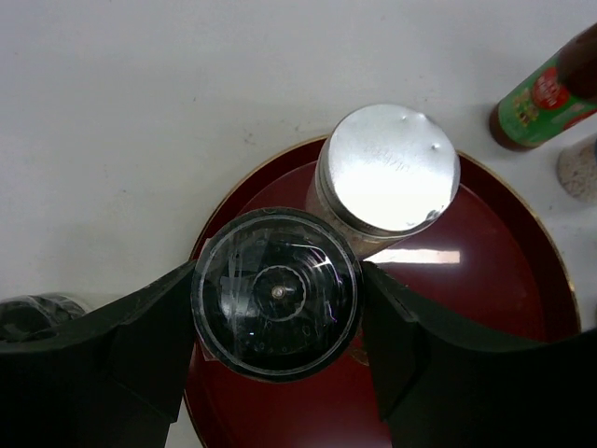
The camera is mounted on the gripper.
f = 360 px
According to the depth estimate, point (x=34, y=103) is 12.0 inches from the camera.
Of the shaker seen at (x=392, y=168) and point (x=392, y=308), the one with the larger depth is the shaker seen at (x=392, y=168).
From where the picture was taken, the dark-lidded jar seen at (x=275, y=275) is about 5.2 inches away.
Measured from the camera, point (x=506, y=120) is 12.1 inches away.
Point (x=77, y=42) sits 12.5 inches from the camera.
